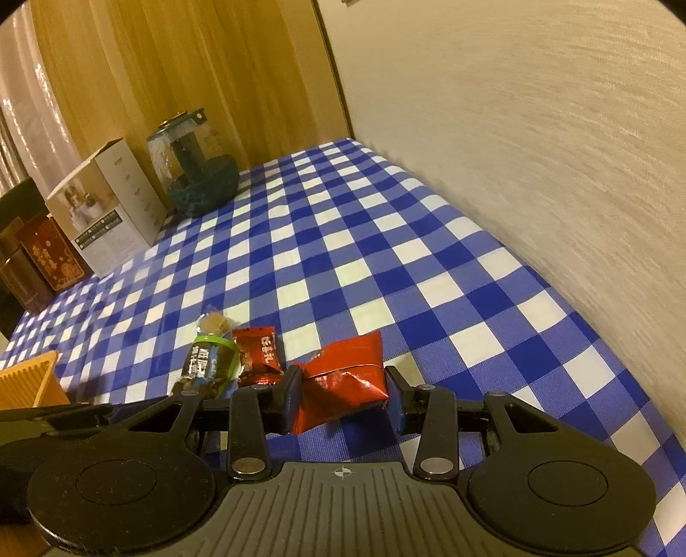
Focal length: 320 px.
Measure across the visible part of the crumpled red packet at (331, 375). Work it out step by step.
Physical size ~ 3.2 cm
Edges: (322, 348), (346, 415)
Apparent size = sqrt((346 - 322)**2 + (415 - 348)**2) = 71 px
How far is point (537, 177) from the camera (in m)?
0.177
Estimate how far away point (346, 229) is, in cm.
32.2
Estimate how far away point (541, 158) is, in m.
0.165
